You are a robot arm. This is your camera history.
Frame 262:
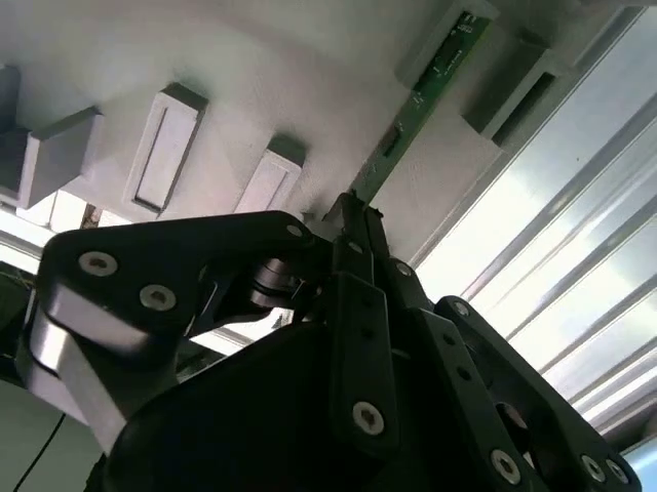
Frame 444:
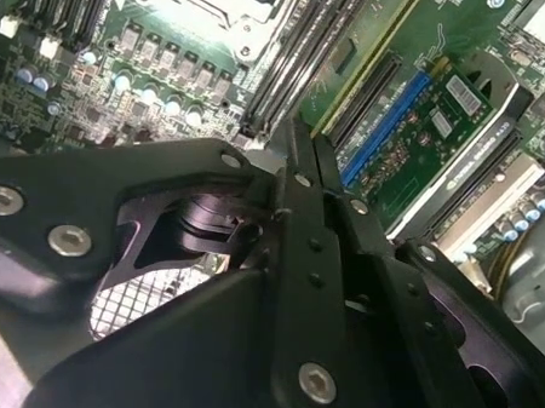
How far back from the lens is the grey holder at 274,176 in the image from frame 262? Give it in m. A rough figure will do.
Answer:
0.18
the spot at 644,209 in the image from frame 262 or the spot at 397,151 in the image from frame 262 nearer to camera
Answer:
spot at 397,151 in the image from frame 262
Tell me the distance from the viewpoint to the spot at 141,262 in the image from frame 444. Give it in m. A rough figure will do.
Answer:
0.10
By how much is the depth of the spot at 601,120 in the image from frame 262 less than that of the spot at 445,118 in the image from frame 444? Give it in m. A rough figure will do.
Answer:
0.03
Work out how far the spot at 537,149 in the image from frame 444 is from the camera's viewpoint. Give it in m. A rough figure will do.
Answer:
0.27
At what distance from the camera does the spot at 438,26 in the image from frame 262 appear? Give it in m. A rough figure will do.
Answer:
0.13
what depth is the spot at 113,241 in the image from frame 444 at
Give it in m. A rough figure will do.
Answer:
0.08
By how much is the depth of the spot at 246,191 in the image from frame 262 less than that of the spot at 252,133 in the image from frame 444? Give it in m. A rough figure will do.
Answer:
0.08
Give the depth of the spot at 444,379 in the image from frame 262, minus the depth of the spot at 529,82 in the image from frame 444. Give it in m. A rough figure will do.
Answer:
-0.17
